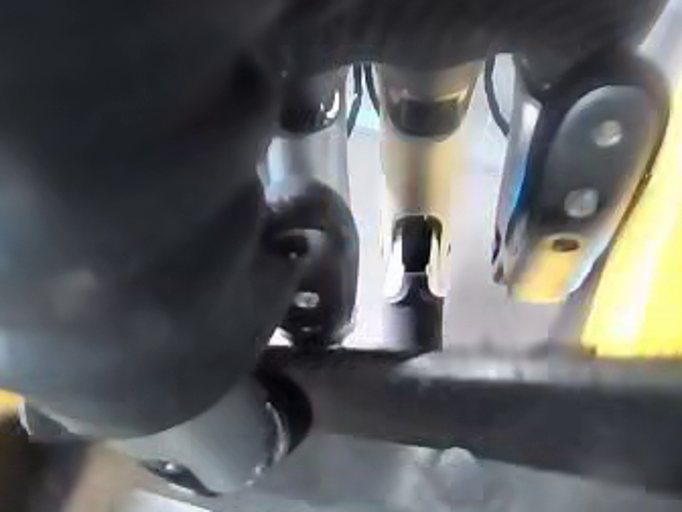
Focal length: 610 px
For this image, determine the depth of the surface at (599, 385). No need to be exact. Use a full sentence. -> The estimated depth of the surface at (599, 385) from the camera is 8 cm.
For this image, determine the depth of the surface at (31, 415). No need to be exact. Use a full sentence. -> The estimated depth of the surface at (31, 415) from the camera is 8 cm.
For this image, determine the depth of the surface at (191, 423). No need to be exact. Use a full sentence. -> The estimated depth of the surface at (191, 423) from the camera is 7 cm.
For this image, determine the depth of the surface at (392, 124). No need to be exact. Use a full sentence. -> The estimated depth of the surface at (392, 124) from the camera is 13 cm.
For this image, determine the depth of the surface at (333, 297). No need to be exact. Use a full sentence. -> The estimated depth of the surface at (333, 297) from the camera is 10 cm.
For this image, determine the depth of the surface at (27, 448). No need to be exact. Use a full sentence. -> The estimated depth of the surface at (27, 448) from the camera is 20 cm.
